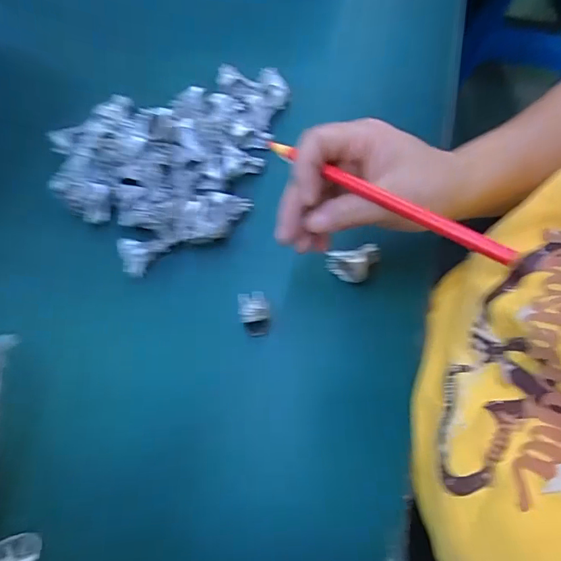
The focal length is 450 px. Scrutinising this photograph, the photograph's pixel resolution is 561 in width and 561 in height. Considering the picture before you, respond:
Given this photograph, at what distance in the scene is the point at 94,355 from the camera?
373mm

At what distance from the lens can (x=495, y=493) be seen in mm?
199

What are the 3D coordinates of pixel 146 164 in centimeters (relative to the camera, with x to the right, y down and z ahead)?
(-11.0, -9.5, 37.2)

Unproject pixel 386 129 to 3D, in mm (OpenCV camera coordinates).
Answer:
(65, -93, 281)

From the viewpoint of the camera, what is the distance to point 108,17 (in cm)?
45.9

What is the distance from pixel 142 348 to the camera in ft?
1.238

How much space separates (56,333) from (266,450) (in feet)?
0.665

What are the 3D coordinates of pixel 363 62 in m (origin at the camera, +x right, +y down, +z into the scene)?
(0.092, -0.243, 0.504)

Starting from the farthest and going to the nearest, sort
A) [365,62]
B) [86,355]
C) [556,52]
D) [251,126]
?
[556,52] > [365,62] > [251,126] > [86,355]

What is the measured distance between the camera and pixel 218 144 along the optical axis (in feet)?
1.328

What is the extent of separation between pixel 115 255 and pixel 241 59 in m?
0.280

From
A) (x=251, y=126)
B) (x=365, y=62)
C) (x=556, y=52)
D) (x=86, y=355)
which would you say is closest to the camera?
(x=86, y=355)

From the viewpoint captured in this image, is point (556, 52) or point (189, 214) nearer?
point (189, 214)

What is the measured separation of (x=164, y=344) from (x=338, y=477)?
179 millimetres

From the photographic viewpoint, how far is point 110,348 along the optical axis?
374mm

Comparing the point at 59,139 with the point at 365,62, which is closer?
the point at 59,139

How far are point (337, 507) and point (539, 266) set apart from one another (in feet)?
0.775

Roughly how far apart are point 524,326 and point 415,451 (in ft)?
0.570

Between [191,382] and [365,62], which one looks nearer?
[191,382]

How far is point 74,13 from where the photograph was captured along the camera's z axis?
446mm

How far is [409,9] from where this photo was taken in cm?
47.7

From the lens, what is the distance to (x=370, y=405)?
382 mm

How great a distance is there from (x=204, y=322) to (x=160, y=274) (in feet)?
0.183
